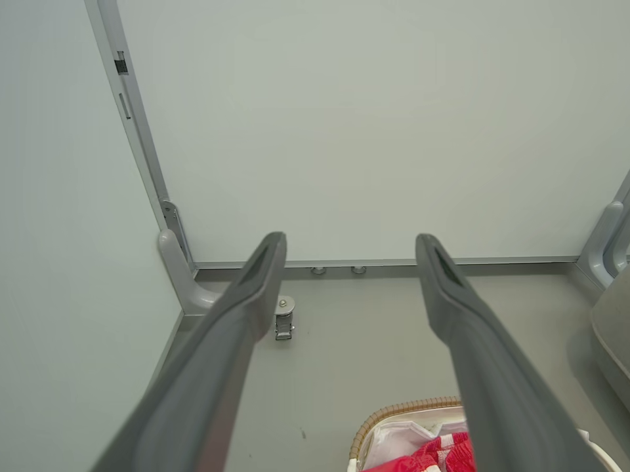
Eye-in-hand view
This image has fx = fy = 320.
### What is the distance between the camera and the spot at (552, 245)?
0.718 meters

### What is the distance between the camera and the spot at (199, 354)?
0.069 meters

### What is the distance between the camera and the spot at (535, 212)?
0.660 meters

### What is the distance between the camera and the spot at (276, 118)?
0.542 meters

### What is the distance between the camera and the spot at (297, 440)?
0.514 meters

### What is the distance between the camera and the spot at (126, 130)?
0.438 meters

